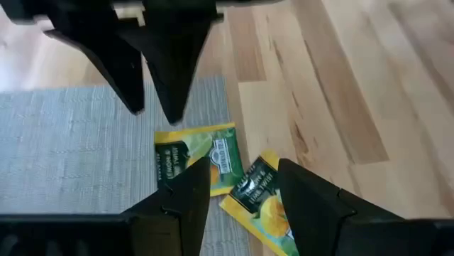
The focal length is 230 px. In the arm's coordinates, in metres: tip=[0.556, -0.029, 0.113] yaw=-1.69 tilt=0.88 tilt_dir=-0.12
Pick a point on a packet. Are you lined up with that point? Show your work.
Packet: at (252, 202)
Going straight down, the gripper lands at: (240, 210)
Gap right in the image ≈ 0.010 m
Gap up in the image ≈ 0.007 m
Image right, in the arm's axes = (cos(yaw), sin(yaw)) = (cos(-1.69), sin(-1.69)) = (-0.119, -0.993)
Image up, in the arm's axes = (-sin(yaw), cos(yaw)) = (0.993, -0.119)
Move = gap right × image right + gap up × image up = 0.010 × (-0.119, -0.993) + 0.007 × (0.993, -0.119) = (0.006, -0.011) m
Goal = tip + move = (0.556, -0.029) + (0.006, -0.011) = (0.562, -0.040) m
Distance to move = √(0.006² + (-0.011)²) = 0.013 m
Lined up (within 0.02 m)? 0.013 < 0.02, so yes
